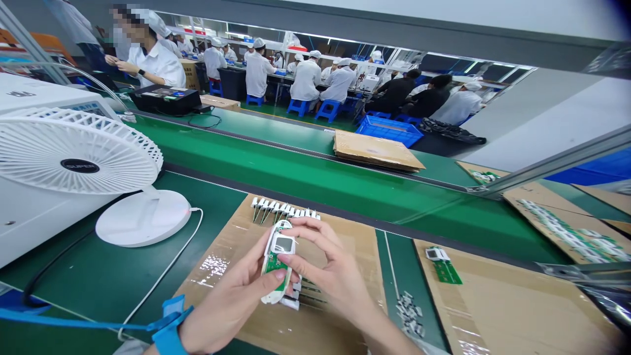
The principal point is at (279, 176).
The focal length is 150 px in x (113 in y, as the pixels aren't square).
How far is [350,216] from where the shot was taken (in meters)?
0.438

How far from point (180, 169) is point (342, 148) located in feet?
2.076

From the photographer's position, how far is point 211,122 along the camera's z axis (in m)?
0.846

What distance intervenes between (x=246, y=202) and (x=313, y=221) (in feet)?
0.806

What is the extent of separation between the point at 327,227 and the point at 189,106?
41.78 inches

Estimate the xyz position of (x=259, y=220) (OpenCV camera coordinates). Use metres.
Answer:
(-0.050, 0.146, 0.382)

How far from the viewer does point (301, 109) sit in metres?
3.165

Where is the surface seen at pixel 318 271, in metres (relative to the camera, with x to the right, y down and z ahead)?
(0.043, 0.139, 0.169)

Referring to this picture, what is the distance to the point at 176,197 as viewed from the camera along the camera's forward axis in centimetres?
39.1

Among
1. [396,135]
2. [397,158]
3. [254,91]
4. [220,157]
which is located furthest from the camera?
[254,91]

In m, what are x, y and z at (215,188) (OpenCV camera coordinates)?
(-0.191, 0.050, 0.457)

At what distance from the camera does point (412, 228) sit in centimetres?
44.2

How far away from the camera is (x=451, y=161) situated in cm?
96.9

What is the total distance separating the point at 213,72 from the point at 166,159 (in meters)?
4.280

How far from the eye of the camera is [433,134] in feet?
5.244

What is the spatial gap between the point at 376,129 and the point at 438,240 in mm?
1662

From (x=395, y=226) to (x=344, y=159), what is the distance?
39.3 cm

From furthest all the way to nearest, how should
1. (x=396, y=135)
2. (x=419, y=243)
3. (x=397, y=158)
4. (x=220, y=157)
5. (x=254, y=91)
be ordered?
1. (x=254, y=91)
2. (x=396, y=135)
3. (x=397, y=158)
4. (x=220, y=157)
5. (x=419, y=243)

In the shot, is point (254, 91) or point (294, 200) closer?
point (294, 200)

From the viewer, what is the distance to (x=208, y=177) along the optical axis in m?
0.489

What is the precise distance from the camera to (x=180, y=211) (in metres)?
0.363

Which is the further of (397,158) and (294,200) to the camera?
(397,158)
